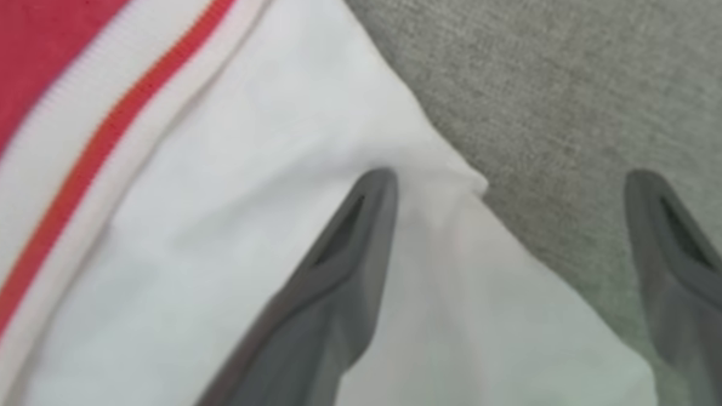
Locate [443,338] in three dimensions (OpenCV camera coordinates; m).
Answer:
(0.015, 0.024, 0.107)

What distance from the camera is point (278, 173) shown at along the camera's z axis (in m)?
0.11

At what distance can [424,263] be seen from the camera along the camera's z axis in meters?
0.11

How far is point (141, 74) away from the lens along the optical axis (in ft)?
0.34

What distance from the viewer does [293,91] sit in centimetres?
10.7

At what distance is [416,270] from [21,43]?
7.4 centimetres

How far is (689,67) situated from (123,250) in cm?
10.9

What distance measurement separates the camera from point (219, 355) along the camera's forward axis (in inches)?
4.32

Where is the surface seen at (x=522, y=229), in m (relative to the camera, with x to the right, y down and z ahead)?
(0.030, 0.005, 0.108)

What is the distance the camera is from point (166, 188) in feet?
0.36

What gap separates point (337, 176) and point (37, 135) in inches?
1.85

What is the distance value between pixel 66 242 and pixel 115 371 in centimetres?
2.3

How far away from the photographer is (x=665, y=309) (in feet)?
0.25

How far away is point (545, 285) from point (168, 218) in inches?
2.62

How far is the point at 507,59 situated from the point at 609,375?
6.3cm

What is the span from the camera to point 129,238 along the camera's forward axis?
0.360 ft

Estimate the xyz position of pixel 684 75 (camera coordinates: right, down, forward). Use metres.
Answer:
(0.064, -0.025, 0.105)

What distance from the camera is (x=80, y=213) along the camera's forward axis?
10.6cm
